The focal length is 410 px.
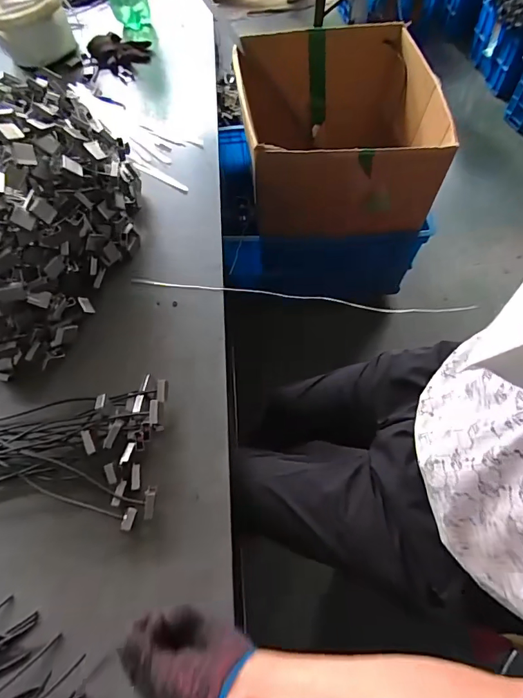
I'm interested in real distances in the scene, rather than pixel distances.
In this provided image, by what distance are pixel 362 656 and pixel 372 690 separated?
0.03 m

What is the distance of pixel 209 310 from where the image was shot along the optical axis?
2.477ft

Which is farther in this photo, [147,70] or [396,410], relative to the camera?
[147,70]

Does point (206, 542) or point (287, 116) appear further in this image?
point (287, 116)

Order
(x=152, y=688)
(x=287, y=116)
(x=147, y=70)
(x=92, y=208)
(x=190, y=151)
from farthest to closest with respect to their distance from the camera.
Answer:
(x=287, y=116)
(x=147, y=70)
(x=190, y=151)
(x=92, y=208)
(x=152, y=688)

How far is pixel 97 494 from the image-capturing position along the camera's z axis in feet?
2.05

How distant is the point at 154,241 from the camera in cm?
83.2

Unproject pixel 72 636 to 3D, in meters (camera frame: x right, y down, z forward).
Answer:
(-0.230, 0.345, 0.588)

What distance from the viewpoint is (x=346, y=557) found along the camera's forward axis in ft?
1.97

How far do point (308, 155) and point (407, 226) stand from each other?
426 millimetres

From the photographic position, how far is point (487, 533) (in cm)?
38.0

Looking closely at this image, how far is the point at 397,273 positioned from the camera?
130.9 cm

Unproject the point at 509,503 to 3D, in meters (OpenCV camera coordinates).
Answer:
(0.197, 0.118, 0.339)

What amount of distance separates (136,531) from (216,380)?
0.777 ft

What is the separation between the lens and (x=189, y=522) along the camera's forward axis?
0.61 m

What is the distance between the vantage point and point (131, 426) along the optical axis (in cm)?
64.3

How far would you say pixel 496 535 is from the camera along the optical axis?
36.4 centimetres

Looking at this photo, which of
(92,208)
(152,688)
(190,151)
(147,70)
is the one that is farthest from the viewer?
(147,70)

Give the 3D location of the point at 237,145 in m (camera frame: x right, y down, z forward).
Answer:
(-0.082, -0.735, 1.392)

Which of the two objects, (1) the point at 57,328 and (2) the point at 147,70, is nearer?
(1) the point at 57,328

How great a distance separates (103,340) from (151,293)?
0.376 ft

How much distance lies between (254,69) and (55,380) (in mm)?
1003

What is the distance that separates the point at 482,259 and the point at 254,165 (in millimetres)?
1148
